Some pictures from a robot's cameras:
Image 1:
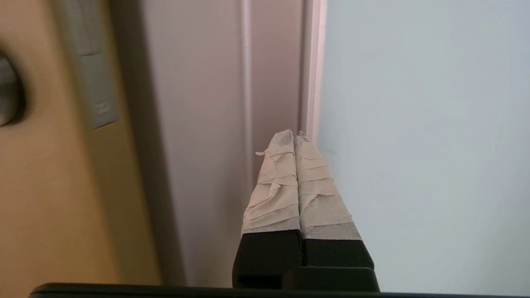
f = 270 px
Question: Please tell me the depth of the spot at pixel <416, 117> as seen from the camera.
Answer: 26.4 cm.

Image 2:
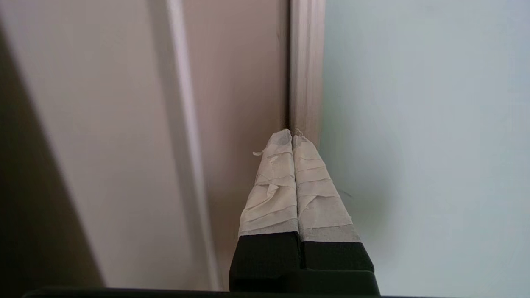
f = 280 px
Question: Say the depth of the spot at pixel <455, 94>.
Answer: 16.1 cm.

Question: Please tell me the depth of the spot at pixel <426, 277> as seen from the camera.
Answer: 21.5 cm.

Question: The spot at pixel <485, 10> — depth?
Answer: 14.4 cm.

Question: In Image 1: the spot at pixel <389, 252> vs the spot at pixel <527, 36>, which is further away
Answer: The spot at pixel <389, 252>.

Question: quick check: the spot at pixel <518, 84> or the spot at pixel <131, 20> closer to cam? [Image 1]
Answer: The spot at pixel <131, 20>.

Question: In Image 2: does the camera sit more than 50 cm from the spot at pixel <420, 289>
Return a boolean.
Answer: False

